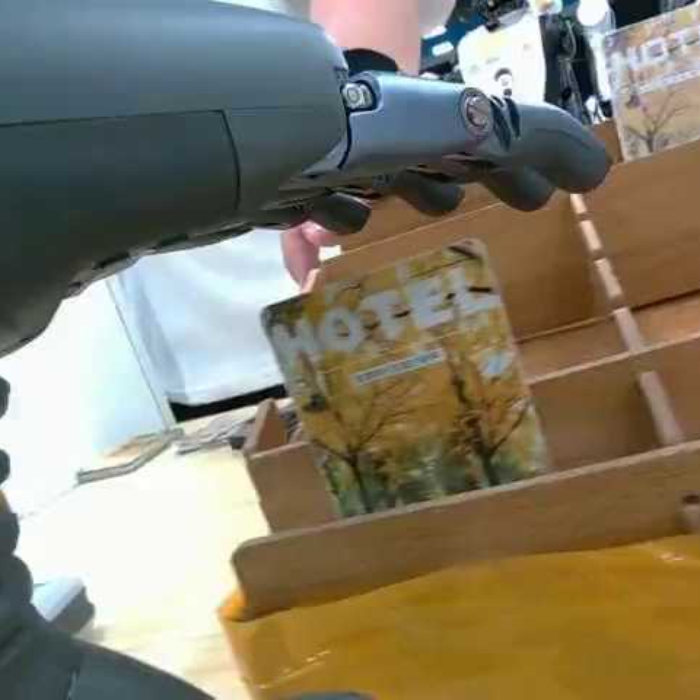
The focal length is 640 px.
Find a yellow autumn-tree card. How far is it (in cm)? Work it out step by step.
Location: (393, 346)
Edges: (300, 420), (516, 352)
Size in pixels = √((516 - 300)² + (420 - 352)²) = 226 px
Real size ≈ 5.4 cm
Distance from the camera = focal length × real size / size in pixels = 640 × 5.4 / 226 = 15.3 cm
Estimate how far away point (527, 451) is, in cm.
14.6
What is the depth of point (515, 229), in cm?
23.8
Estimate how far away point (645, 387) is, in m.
0.136
